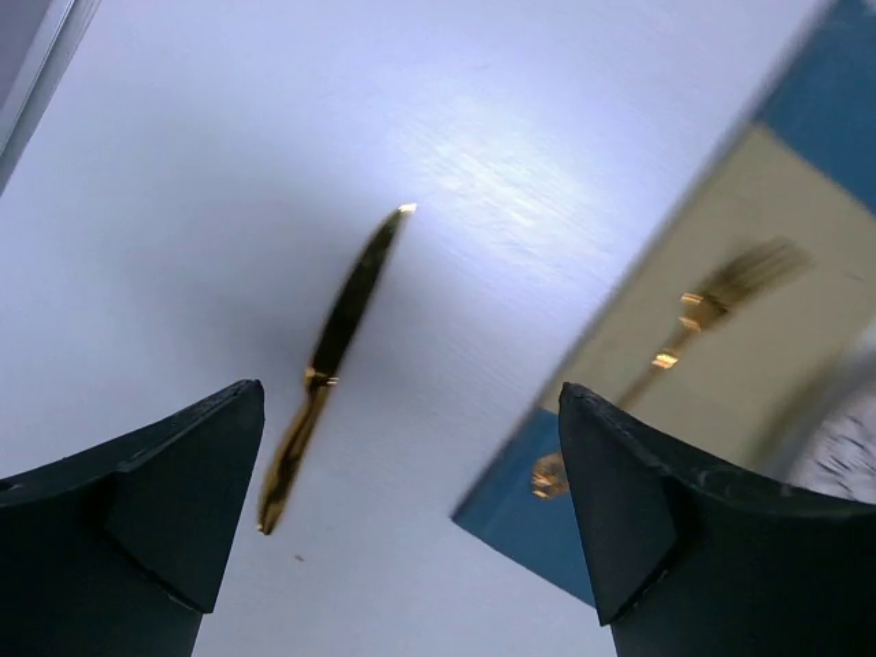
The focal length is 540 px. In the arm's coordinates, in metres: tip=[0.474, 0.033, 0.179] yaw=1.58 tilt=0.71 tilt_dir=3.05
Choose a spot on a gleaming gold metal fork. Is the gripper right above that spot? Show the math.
Gleaming gold metal fork: pixel (774, 260)
Where the gripper would land: (396, 311)
Gap right in the picture ≈ 0.217 m
Gap up in the picture ≈ 0.029 m
Picture right, in the arm's axes = (cos(yaw), sin(yaw)) = (cos(1.58), sin(1.58)) = (-0.009, 1.000)
Picture up, in the arm's axes = (-sin(yaw), cos(yaw)) = (-1.000, -0.009)
Move = gap right × picture right + gap up × picture up = 0.217 × (-0.009, 1.000) + 0.029 × (-1.000, -0.009) = (-0.031, 0.217) m
Goal = tip + move = (0.474, 0.033) + (-0.031, 0.217) = (0.443, 0.250) m
Distance to move = √((-0.031)² + 0.217²) = 0.219 m
Lined up (within 0.02 m)? 0.219 ≥ 0.02, so no
